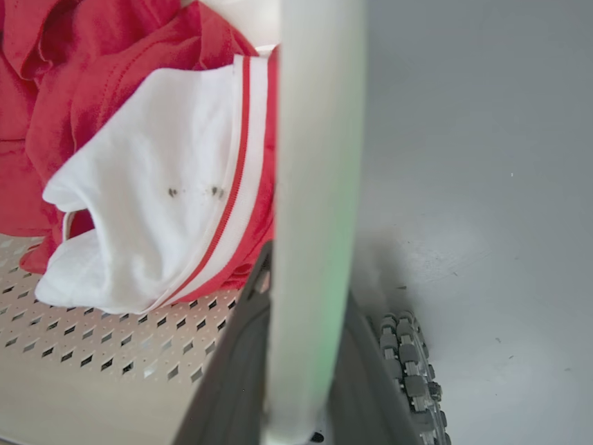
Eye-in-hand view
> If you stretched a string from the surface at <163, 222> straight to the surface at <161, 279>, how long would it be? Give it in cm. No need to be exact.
3 cm
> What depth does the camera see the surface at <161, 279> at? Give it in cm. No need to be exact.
18 cm
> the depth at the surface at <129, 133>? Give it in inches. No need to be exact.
7 in
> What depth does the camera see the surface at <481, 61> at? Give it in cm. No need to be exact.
36 cm
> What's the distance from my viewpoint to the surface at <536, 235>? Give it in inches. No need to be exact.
16 in
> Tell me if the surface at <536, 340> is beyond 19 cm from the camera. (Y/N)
Y
